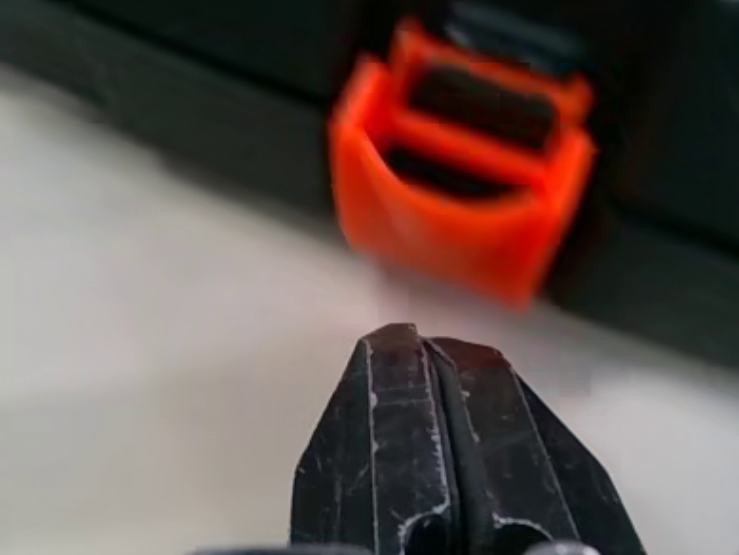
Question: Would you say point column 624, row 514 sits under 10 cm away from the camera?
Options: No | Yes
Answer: Yes

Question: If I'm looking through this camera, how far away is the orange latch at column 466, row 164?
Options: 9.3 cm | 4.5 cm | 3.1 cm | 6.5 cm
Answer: 9.3 cm

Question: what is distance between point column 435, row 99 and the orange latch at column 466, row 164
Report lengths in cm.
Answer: 0.9 cm

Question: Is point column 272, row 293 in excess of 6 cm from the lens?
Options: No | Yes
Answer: Yes

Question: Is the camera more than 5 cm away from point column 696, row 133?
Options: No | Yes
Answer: Yes

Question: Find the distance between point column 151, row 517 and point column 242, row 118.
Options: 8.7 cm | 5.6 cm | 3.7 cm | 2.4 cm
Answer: 5.6 cm

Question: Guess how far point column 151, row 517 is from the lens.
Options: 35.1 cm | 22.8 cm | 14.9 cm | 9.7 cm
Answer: 9.7 cm

